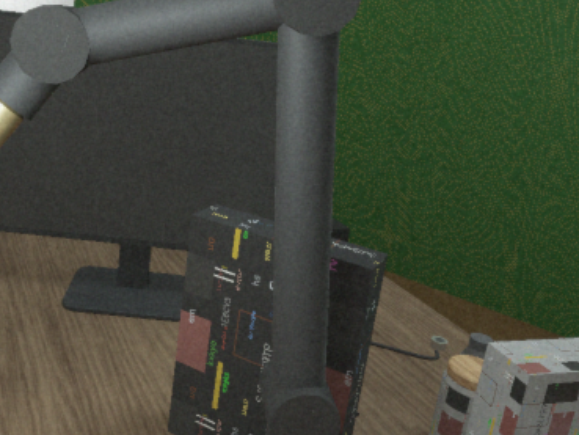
farther from camera (the box seen at (x=243, y=339) vs the monitor seen at (x=127, y=157)): monitor
the box seen at (x=243, y=339) to the monitor seen at (x=127, y=157) dist (cm): 44.9
viewer distance to pixel (x=297, y=24) (cm): 45.7
